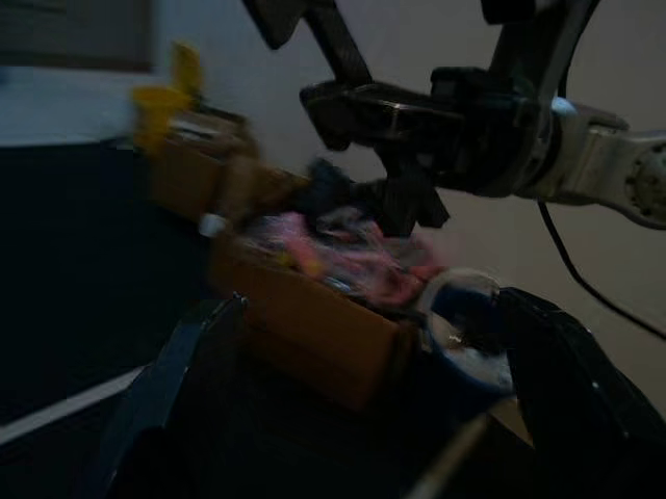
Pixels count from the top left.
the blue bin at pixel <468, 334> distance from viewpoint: 97.9 cm
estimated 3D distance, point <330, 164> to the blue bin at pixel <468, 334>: 54.1 cm
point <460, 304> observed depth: 101.6 cm
